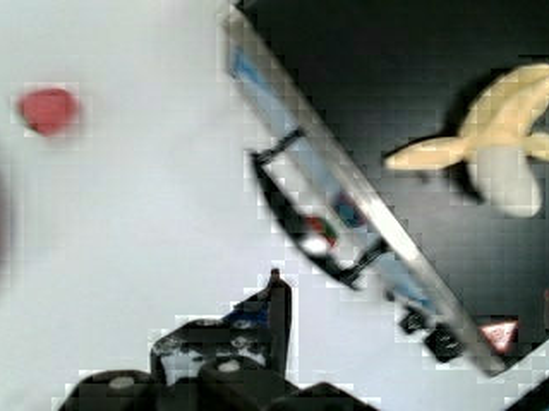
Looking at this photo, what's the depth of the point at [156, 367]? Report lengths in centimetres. about 11.3 cm
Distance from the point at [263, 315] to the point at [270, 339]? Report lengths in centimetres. about 1.3 cm
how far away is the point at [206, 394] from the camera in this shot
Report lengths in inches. about 4.0 in
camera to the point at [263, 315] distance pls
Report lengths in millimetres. about 129 mm
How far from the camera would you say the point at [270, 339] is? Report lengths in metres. about 0.117 m
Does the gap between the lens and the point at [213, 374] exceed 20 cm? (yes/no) no
